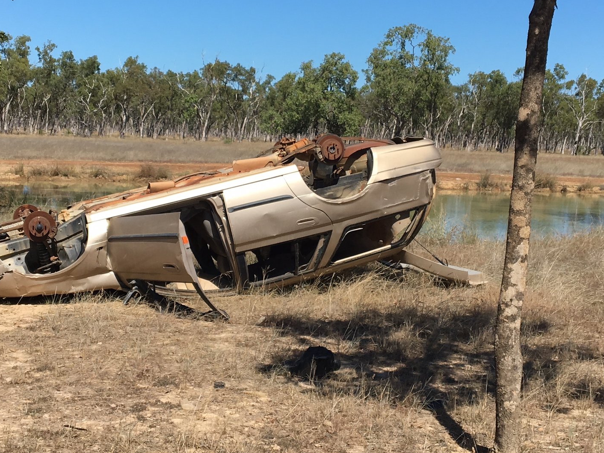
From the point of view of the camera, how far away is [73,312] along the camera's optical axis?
777 cm

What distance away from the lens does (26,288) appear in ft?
26.7

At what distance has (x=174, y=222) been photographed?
7.32 m

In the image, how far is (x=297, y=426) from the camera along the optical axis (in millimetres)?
4840

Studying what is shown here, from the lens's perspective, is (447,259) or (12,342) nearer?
(12,342)

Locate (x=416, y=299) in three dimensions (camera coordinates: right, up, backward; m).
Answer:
(1.48, -0.94, -8.91)

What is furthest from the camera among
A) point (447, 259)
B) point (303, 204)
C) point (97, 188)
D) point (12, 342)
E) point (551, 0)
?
point (97, 188)

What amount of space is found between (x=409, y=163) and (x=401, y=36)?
174 ft

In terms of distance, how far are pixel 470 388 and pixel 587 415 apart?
908 millimetres

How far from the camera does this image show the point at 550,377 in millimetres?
6036

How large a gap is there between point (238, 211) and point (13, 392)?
3183 millimetres

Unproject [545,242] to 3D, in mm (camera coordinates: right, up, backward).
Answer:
(4745, -301, -13475)

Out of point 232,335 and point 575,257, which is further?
point 575,257

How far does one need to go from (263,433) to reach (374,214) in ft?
13.4

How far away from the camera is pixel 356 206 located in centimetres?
816

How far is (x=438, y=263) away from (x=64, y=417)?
5.96 m

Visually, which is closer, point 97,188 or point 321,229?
point 321,229

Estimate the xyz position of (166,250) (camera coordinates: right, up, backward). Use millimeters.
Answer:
(-1473, -258, -7394)

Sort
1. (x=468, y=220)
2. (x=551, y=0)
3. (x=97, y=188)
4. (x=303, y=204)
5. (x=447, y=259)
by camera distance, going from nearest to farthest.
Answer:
(x=551, y=0)
(x=303, y=204)
(x=447, y=259)
(x=468, y=220)
(x=97, y=188)

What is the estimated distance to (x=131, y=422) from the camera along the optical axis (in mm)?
4824

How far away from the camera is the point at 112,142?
59140mm

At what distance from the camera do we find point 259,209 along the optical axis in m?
7.75

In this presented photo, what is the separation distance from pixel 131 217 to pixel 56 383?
249 centimetres
